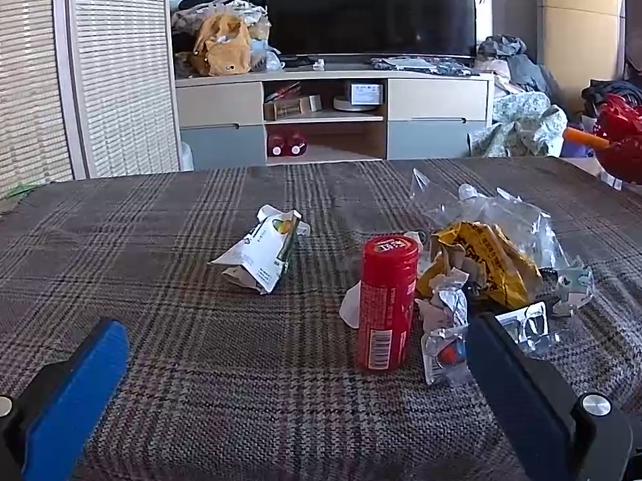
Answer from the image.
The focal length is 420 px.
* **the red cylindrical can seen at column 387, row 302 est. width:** 3.5 cm
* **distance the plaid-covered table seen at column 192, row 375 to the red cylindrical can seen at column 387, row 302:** 13.9 cm
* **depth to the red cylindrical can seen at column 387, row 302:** 23.4 cm
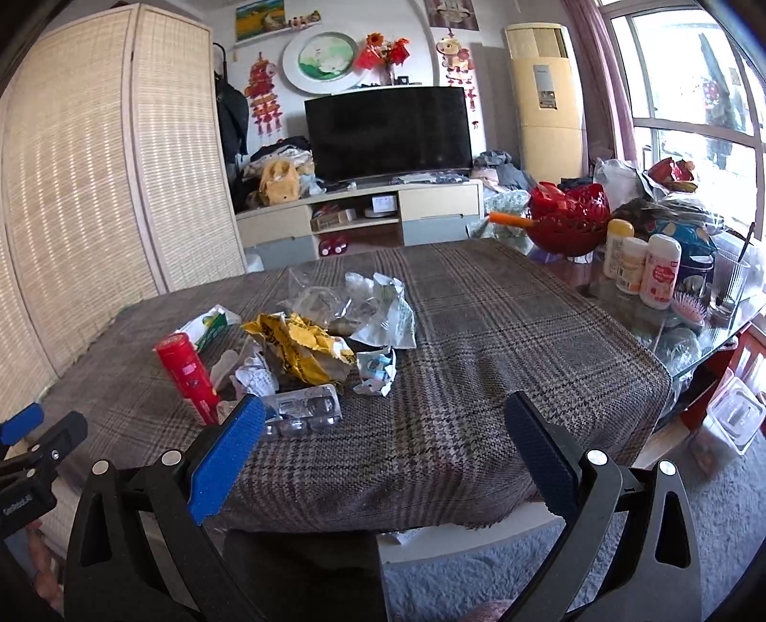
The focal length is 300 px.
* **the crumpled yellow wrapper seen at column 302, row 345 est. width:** 4.8 cm
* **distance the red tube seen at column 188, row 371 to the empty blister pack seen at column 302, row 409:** 10.3 cm
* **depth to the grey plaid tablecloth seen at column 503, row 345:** 28.8 cm
